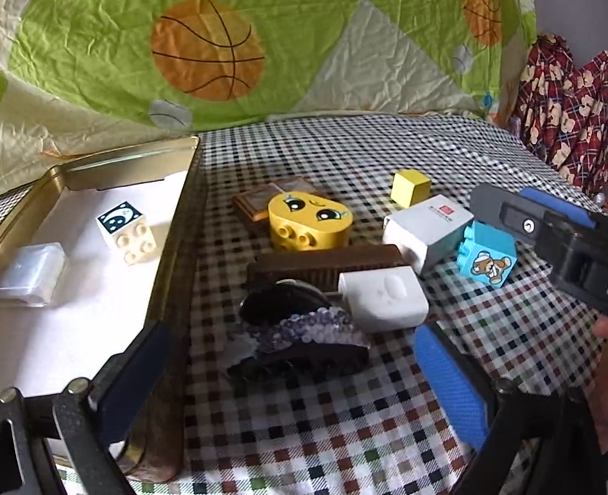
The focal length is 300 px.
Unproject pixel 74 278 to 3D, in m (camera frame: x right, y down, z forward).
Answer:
(-0.180, 0.026, 0.178)

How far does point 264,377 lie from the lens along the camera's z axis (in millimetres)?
129

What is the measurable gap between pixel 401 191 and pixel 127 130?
0.39 m

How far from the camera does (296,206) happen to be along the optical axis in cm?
20.8

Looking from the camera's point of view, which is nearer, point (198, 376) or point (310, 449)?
point (310, 449)

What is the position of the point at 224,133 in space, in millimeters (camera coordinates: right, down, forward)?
(-121, -173, 410)

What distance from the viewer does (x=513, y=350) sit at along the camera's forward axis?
0.491 ft

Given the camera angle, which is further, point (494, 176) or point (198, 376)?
point (494, 176)

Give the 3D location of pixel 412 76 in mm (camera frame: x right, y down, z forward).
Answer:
(200, -306, 440)

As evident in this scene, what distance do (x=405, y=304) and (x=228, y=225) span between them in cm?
15.5

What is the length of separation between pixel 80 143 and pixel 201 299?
36.8cm

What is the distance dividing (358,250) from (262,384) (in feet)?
0.33

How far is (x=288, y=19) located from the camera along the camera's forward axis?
318 mm

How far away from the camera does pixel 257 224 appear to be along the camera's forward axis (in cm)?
22.6

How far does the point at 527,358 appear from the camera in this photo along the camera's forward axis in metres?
0.14

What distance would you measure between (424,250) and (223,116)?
357 mm

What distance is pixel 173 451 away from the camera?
9.8cm

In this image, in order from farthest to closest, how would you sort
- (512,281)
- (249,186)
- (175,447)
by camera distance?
(249,186)
(512,281)
(175,447)

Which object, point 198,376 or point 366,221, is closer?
point 198,376

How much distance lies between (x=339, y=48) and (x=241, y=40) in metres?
0.15

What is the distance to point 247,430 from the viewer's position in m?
0.12

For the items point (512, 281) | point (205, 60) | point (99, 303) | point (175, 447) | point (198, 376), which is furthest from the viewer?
point (205, 60)

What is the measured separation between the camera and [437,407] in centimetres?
12.9
